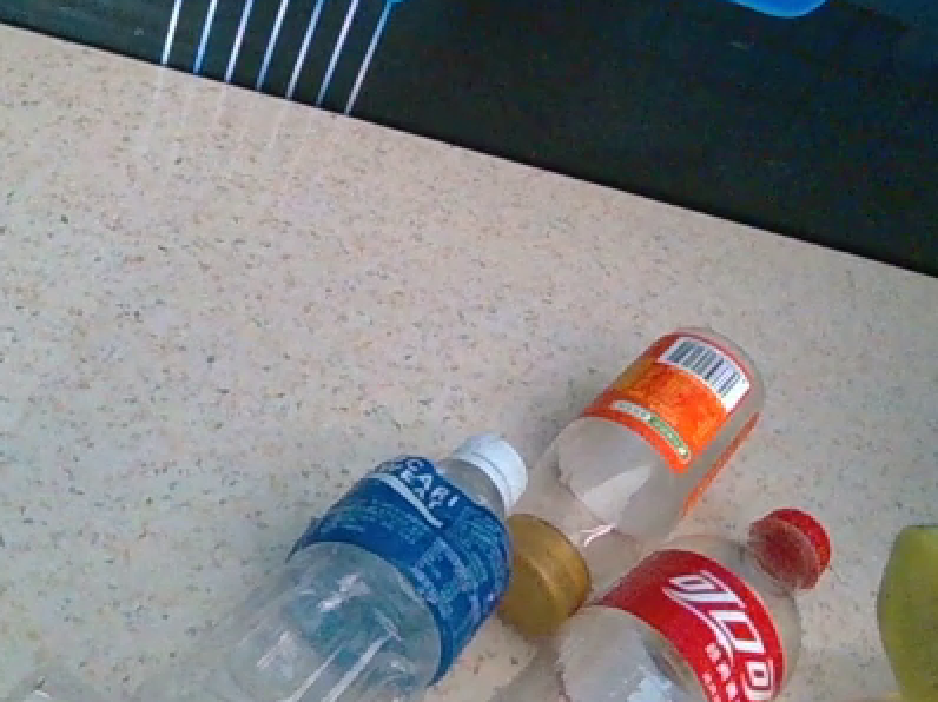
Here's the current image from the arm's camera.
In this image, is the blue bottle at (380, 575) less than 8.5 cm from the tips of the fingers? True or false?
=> False
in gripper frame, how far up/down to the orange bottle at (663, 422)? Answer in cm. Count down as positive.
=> 16.0
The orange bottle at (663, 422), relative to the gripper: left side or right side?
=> right
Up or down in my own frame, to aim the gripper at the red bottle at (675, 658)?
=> down
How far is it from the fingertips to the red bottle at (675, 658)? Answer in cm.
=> 23.1
